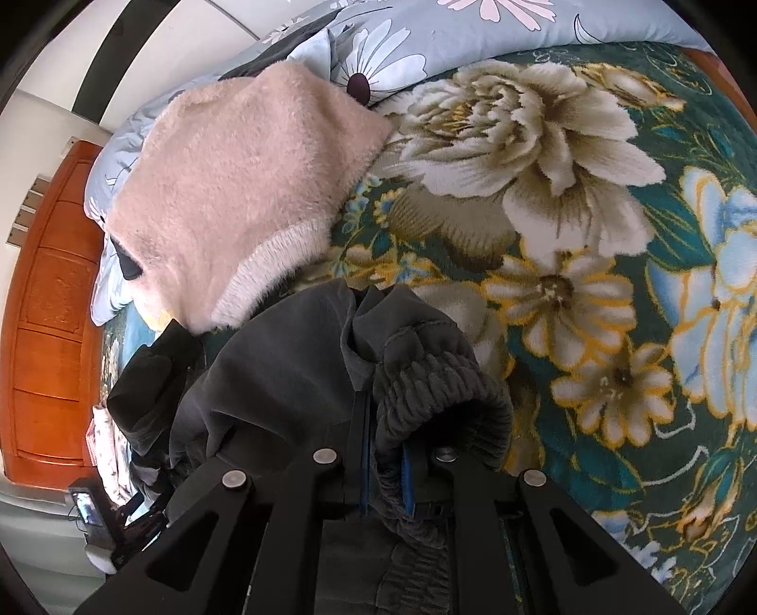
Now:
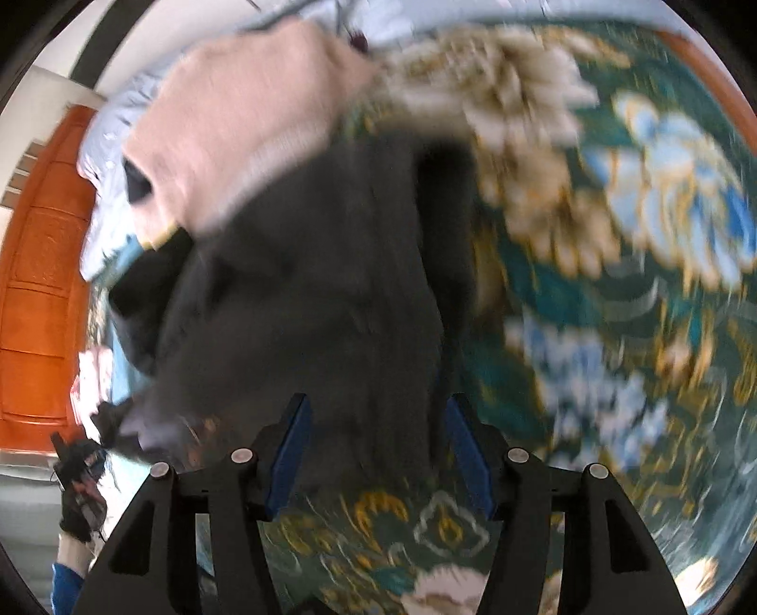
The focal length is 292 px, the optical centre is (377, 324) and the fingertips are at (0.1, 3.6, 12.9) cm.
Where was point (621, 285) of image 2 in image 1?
[664, 460]
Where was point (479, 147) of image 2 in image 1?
[525, 261]
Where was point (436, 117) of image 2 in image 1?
[466, 204]
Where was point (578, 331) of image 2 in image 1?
[608, 513]
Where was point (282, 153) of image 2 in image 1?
[273, 255]
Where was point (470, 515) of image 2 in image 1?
out of view
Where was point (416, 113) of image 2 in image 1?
[438, 197]
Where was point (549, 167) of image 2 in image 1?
[610, 297]
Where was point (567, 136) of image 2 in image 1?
[632, 235]
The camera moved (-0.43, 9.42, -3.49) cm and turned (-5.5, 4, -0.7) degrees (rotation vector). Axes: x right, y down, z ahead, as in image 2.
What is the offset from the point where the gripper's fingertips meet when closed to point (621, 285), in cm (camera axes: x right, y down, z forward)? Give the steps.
Match in image 1: (664, 460)
Lens distortion: too large to triangulate
Depth by eye: about 14.1 cm
Right of the camera: about 16.2 cm
Down from the camera: about -2.6 cm
Offset = (right, down, depth) - fingertips = (16.2, -2.6, 14.1) - (0.1, 3.6, 12.9) = (16.1, -6.2, 1.2) cm
Would closing now pinch that exact spot? no
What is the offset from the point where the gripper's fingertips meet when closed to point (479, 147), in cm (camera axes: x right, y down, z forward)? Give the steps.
Match in image 1: (525, 261)
Lens distortion: too large to triangulate
Depth by eye: about 19.7 cm
Right of the camera: about 8.5 cm
Down from the camera: about -14.7 cm
Offset = (right, down, depth) - fingertips = (8.5, -14.7, 19.7) - (0.1, 3.6, 12.9) = (8.4, -18.3, 6.8) cm
Would closing now pinch that exact spot? no
